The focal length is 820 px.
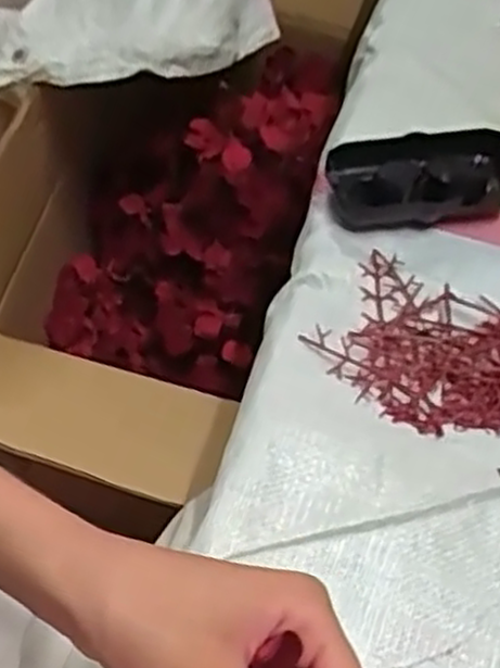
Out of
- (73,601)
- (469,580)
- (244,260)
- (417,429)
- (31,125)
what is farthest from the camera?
(244,260)

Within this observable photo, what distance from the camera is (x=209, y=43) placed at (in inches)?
31.83

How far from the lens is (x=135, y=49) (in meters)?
0.739

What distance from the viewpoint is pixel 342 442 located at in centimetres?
42.7

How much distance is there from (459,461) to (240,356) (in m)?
0.351

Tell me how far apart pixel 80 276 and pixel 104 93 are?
0.694 feet

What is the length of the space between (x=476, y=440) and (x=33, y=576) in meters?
0.263

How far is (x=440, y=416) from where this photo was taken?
0.448 metres

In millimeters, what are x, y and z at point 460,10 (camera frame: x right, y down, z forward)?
(149, -225, 666)

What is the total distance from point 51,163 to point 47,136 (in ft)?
0.101

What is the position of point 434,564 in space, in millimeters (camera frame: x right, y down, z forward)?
(91, 113, 397)

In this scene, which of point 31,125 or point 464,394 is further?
point 31,125

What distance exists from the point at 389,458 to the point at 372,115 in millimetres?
249

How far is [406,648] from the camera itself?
37.5 cm

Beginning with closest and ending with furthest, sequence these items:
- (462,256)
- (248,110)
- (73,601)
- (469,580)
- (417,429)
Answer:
(73,601)
(469,580)
(417,429)
(462,256)
(248,110)

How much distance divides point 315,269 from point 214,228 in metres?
0.347

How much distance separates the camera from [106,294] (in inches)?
35.39

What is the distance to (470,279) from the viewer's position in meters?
0.493

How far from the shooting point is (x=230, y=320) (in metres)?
0.786

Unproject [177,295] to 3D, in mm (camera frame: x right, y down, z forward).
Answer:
(-73, -34, 835)

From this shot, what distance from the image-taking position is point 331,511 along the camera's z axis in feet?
1.312

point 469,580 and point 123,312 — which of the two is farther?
point 123,312
